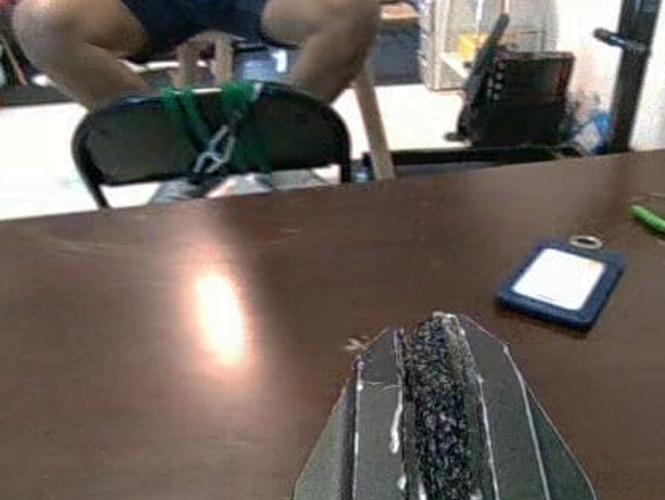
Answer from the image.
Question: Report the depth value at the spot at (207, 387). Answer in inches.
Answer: 15.6 inches

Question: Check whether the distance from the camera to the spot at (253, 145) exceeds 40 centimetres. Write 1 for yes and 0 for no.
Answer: 1

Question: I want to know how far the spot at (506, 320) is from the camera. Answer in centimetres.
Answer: 43.7 centimetres

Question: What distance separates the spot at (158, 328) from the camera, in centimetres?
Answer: 45.7 centimetres

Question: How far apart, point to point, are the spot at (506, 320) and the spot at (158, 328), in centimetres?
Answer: 23.9 centimetres

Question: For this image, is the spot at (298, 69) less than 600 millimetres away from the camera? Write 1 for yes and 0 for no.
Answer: 0

